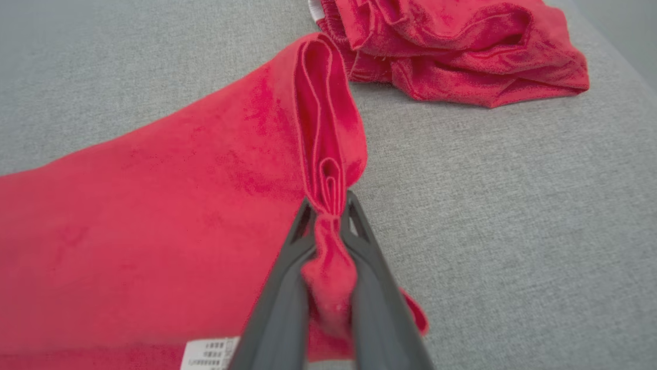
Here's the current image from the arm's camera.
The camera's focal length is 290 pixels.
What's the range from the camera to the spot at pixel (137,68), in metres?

0.200

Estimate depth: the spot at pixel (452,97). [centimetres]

17.1

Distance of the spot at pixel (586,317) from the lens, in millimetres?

138

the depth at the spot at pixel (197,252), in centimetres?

13.6

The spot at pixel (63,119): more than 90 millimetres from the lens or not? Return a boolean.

true

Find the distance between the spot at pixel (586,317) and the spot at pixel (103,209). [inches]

9.5

